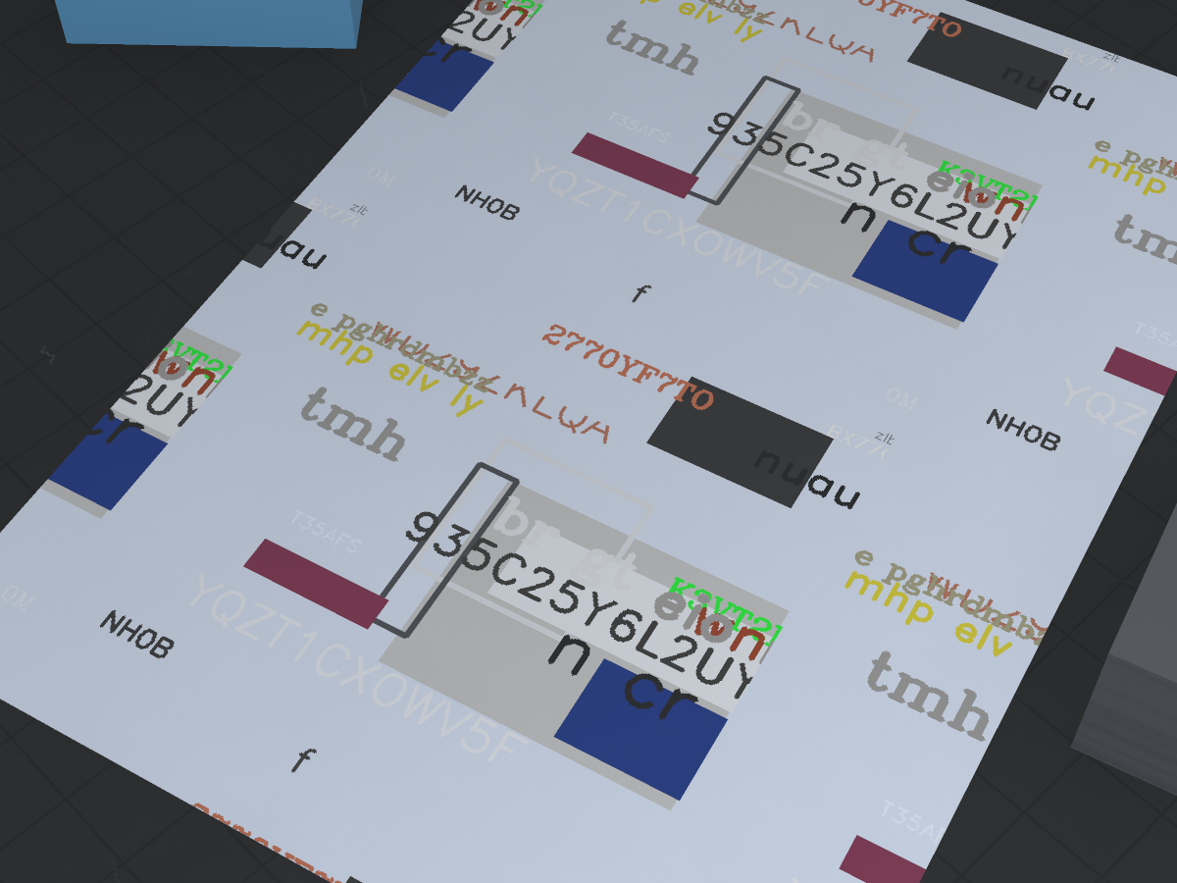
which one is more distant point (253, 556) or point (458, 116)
point (458, 116)
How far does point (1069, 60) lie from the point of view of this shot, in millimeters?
531
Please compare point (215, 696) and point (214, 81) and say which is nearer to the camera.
point (215, 696)
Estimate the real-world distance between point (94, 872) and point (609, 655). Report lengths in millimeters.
113
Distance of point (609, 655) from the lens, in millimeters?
425
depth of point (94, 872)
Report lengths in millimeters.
397
